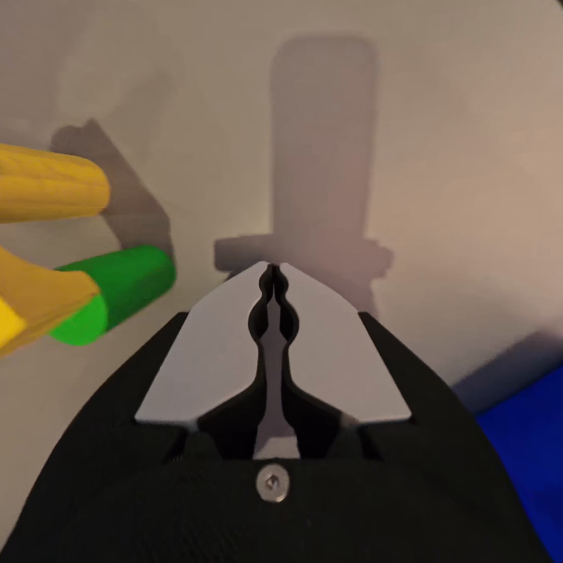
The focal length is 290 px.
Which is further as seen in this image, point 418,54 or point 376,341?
point 418,54

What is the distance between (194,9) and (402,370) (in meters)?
0.172

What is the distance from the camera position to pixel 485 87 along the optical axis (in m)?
0.130

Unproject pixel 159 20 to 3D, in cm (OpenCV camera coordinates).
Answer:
(-5.7, -12.1, 13.2)

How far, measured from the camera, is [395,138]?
0.454ft

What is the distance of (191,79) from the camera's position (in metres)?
0.138

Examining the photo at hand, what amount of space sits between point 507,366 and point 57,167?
0.251m

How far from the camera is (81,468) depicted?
0.055 metres

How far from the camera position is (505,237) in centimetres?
14.7

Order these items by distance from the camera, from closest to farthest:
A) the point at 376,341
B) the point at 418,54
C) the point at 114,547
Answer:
the point at 114,547 < the point at 376,341 < the point at 418,54

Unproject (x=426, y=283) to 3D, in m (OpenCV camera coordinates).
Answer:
(0.078, 0.001, 0.156)

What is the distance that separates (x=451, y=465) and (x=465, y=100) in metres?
0.149

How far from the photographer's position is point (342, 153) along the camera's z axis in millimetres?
142

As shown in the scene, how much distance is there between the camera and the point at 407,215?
148 millimetres

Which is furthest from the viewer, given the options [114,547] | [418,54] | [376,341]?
[418,54]

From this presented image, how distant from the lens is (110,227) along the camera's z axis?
16.0 cm

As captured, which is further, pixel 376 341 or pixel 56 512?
pixel 376 341

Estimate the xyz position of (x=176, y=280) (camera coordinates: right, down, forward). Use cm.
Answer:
(-6.2, 0.0, 16.6)

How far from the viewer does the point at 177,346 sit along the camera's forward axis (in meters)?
0.083

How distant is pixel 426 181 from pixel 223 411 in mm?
139

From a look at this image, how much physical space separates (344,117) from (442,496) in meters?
0.145

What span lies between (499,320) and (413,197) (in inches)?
3.27
